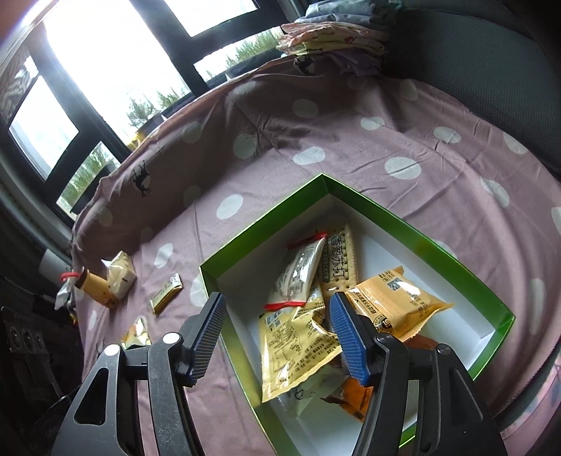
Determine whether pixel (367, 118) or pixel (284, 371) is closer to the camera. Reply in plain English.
Pixel (284, 371) is nearer.
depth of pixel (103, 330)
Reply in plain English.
I'd estimate 40.9 centimeters.
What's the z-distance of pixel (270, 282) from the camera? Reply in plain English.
Depth: 28.5 centimeters.
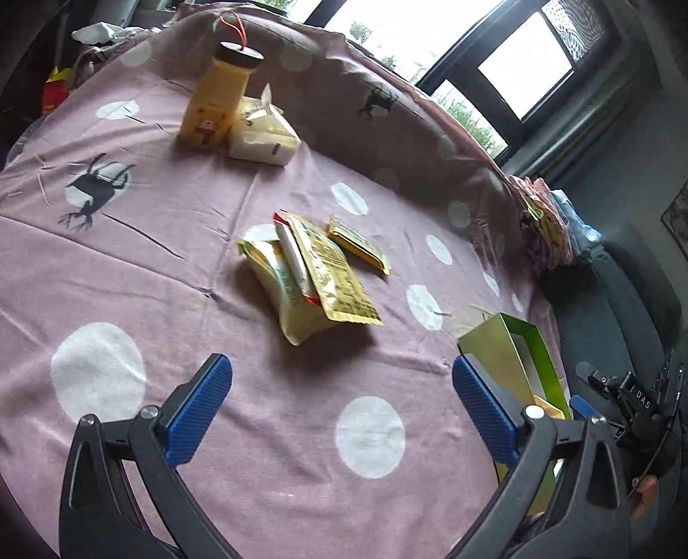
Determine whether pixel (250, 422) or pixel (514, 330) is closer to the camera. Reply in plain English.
Pixel (250, 422) is nearer.
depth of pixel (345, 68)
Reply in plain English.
I'd estimate 40.5 centimeters.
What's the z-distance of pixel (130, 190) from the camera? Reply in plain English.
Depth: 17.4 centimeters.
